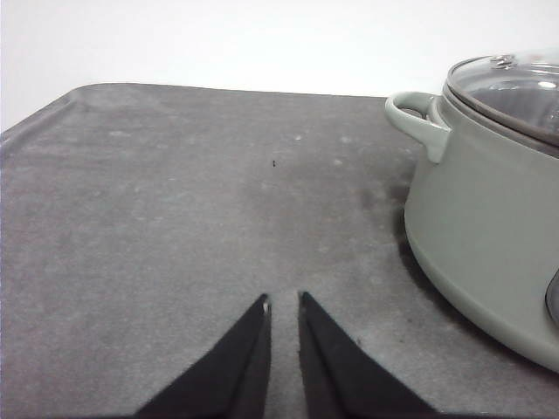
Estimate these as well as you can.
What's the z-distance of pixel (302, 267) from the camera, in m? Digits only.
0.318
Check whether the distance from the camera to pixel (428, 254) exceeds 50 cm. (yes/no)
no
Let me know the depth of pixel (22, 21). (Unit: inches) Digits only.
25.4
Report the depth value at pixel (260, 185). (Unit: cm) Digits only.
42.8
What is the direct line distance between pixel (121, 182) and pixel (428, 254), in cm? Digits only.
31.3
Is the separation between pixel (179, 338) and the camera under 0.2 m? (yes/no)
no
